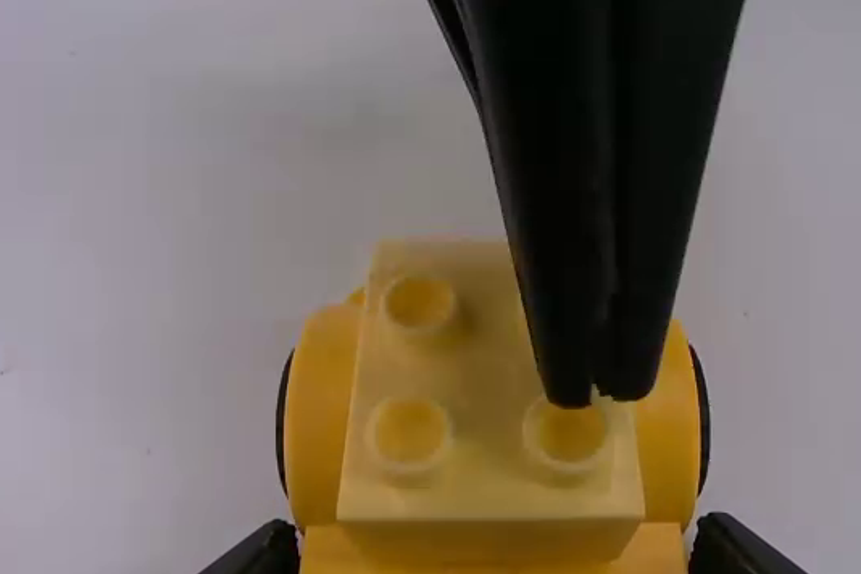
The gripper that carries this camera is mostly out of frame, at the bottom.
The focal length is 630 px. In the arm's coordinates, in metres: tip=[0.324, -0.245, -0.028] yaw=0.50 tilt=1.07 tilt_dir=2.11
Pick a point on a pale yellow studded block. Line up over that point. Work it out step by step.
Pale yellow studded block: pixel (466, 497)
Where the gripper would land: (499, 553)
Error right in the picture ≈ -0.001 m
Error up in the picture ≈ -0.004 m
Picture right, in the arm's axes = (cos(yaw), sin(yaw)) = (cos(0.50), sin(0.50)) = (0.878, 0.479)
Picture up, in the arm's axes = (-sin(yaw), cos(yaw)) = (-0.479, 0.878)
Move = error right × picture right + error up × picture up = -0.001 × (0.878, 0.479) + (-0.004) × (-0.479, 0.878) = (0.001, -0.004) m
New position = tip + move = (0.324, -0.245) + (0.001, -0.004) = (0.325, -0.249) m
Length of the move = √(0.001² + (-0.004)²) = 0.004 m
Lined up before moving (within 0.02 m)? 0.004 < 0.02, so yes
